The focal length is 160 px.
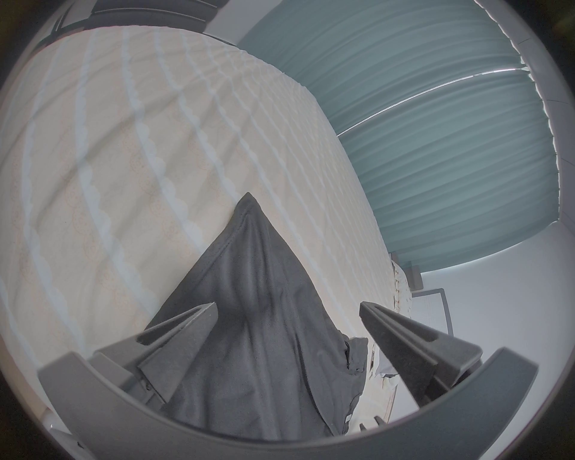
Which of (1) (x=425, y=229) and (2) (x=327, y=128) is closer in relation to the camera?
(2) (x=327, y=128)

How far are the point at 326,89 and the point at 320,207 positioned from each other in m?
1.383

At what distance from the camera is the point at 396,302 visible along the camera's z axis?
91.6 centimetres

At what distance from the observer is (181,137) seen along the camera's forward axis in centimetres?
16.1

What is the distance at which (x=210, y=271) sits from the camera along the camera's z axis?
15.2 centimetres

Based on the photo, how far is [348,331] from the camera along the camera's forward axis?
34.7cm

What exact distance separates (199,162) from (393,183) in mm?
1520

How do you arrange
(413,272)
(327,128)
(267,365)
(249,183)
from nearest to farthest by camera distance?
(267,365) < (249,183) < (327,128) < (413,272)

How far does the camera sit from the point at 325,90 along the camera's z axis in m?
1.067

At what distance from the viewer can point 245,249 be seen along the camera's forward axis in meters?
0.189

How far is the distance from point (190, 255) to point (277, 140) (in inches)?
12.20

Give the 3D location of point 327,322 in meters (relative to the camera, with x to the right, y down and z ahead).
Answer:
(0.080, 0.181, 0.274)

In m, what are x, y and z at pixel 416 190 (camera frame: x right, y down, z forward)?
(1.160, -0.353, 1.123)

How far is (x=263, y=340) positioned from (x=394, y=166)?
1526mm

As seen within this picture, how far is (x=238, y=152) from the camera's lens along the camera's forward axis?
232 mm

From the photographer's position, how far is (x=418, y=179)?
1.066 meters

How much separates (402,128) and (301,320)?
1523 mm

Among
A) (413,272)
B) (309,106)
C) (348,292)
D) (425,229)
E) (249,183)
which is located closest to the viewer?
(249,183)

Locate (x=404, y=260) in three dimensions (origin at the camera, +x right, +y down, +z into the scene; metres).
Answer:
(1.353, 0.346, 1.505)

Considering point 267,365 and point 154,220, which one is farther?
point 267,365

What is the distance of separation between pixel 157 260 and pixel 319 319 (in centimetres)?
26.2

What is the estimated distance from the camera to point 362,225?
695 millimetres

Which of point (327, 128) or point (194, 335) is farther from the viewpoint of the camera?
point (327, 128)
